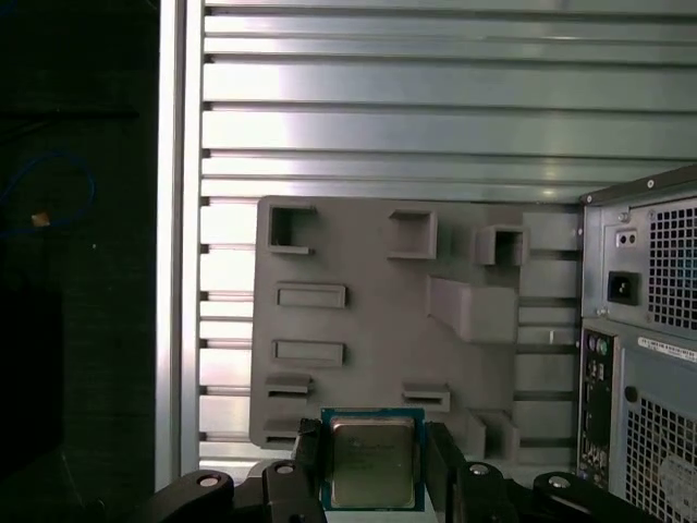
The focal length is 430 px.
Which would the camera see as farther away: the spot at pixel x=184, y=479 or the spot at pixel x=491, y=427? the spot at pixel x=491, y=427
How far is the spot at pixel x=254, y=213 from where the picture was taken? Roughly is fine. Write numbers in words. three hundred fifty-nine millimetres
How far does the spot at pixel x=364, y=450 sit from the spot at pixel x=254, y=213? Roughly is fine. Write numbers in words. two hundred fifty-one millimetres
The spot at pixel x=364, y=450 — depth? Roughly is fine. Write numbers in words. one hundred forty-eight millimetres
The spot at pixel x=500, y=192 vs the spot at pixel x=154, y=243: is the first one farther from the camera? no
